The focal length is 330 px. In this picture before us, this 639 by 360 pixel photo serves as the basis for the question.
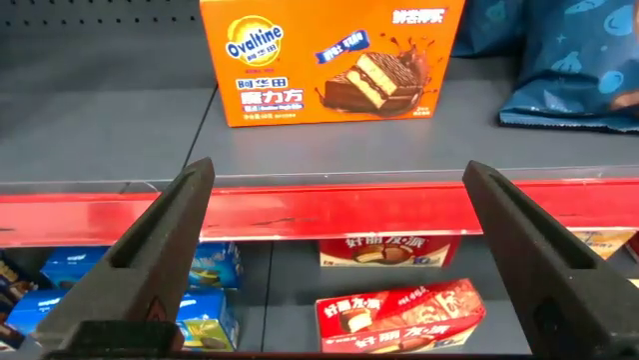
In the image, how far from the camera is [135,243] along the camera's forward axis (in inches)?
3.25

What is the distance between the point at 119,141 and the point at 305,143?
15.4 cm

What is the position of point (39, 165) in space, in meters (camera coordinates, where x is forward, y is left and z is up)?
(0.249, 0.215, 0.011)

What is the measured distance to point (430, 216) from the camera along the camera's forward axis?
0.796 feet

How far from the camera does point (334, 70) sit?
0.244 meters

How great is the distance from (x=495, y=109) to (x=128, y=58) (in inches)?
15.39

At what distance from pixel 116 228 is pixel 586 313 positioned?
0.883 ft

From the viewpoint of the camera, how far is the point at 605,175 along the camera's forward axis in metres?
0.228

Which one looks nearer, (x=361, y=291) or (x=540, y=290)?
(x=540, y=290)

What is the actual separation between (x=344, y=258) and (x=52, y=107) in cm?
44.6

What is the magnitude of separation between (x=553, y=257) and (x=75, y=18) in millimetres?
560

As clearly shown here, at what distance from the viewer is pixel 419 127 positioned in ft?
0.878

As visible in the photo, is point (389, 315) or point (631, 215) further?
point (389, 315)

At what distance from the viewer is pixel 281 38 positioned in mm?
226

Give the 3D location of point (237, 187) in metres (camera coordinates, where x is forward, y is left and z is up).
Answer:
(0.234, 0.058, -0.006)

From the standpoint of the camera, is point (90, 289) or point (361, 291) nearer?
point (90, 289)

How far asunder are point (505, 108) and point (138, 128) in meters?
0.307

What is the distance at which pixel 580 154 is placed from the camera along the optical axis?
236 millimetres

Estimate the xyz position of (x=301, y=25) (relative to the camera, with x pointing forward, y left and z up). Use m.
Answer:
(0.221, 0.012, 0.104)

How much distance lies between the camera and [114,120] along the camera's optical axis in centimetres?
28.9

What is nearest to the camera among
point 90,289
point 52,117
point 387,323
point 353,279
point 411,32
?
point 90,289

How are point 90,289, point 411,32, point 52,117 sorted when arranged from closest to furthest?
point 90,289 → point 411,32 → point 52,117

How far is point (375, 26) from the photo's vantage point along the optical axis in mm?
224
